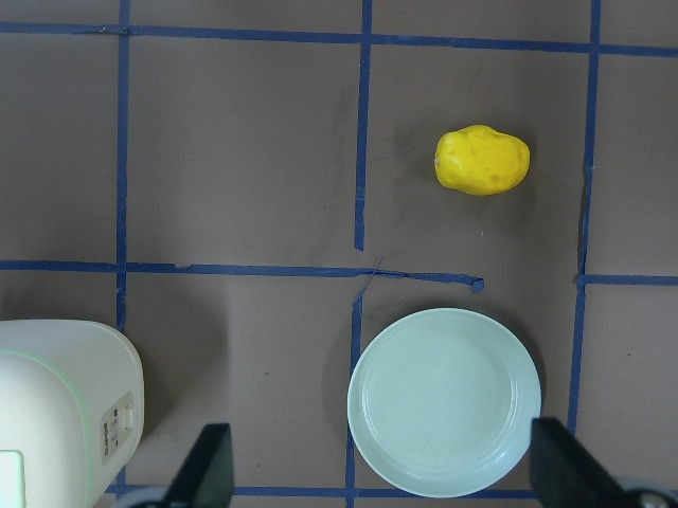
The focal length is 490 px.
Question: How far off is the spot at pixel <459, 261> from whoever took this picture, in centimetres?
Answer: 51.2 cm

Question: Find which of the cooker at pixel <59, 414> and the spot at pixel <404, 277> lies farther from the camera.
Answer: The spot at pixel <404, 277>

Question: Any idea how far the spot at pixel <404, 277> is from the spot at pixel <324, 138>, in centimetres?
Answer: 16.6 cm

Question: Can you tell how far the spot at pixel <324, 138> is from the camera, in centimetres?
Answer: 50.0 cm

